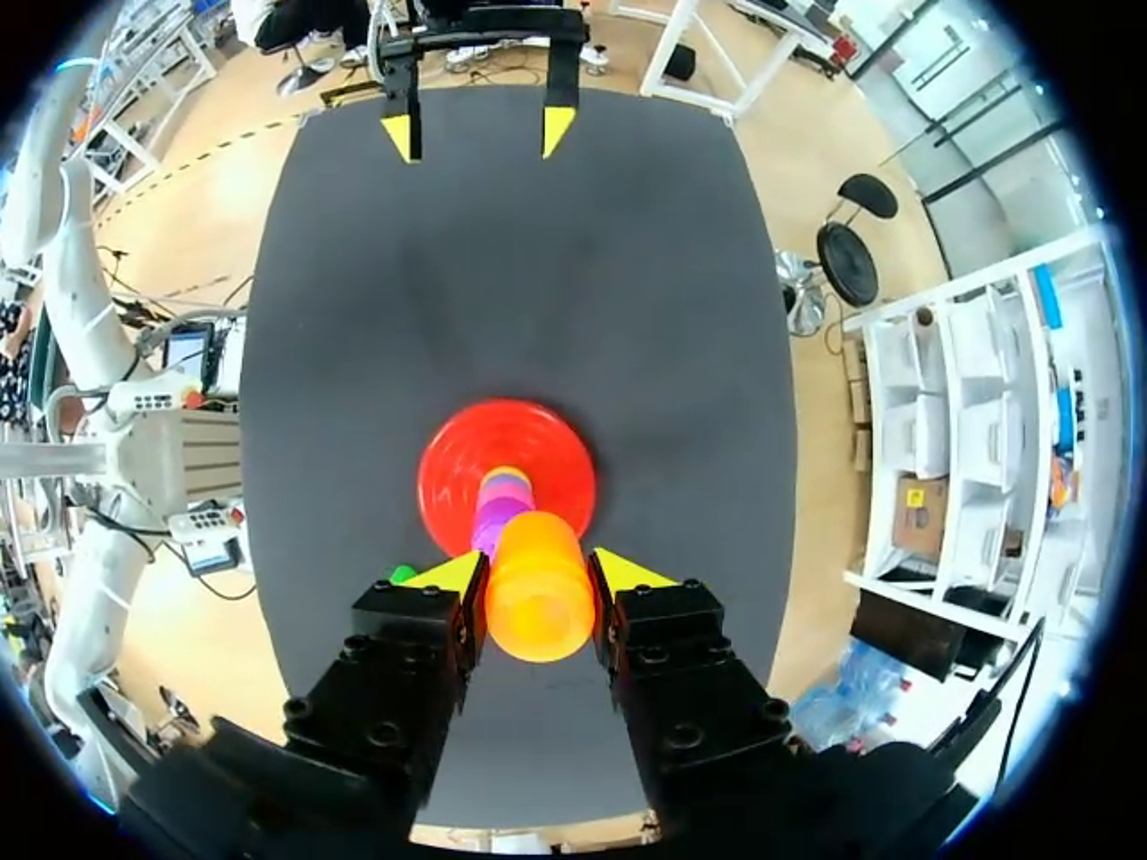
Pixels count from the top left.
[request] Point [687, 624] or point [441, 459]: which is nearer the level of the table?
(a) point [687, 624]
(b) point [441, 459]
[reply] (b) point [441, 459]
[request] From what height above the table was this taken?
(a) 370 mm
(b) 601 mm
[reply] (a) 370 mm
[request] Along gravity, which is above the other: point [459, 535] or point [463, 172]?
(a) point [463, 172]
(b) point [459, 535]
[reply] (b) point [459, 535]
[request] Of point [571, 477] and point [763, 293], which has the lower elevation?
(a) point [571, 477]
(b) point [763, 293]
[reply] (b) point [763, 293]
